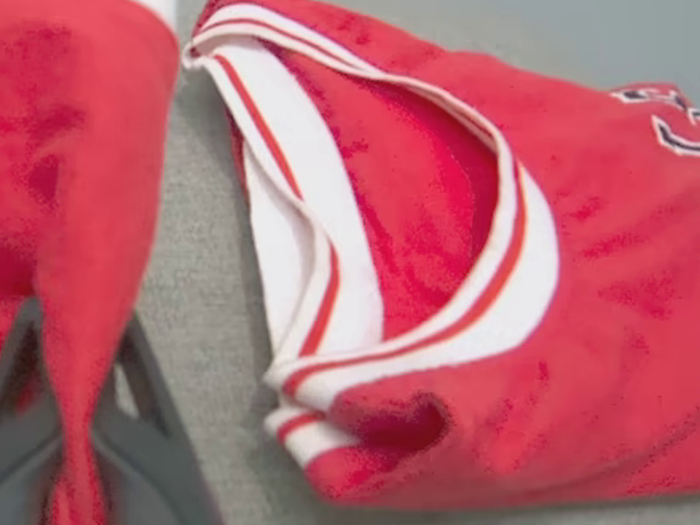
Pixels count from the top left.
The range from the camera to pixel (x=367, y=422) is 15.2 centimeters.
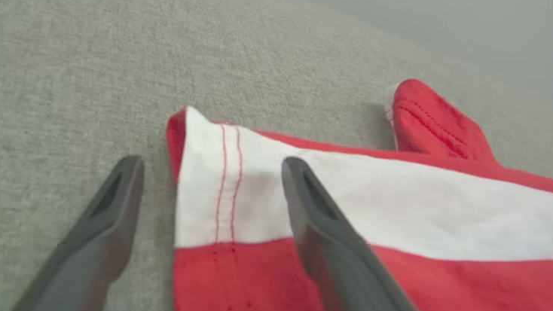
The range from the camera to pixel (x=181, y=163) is 11.1 centimeters.
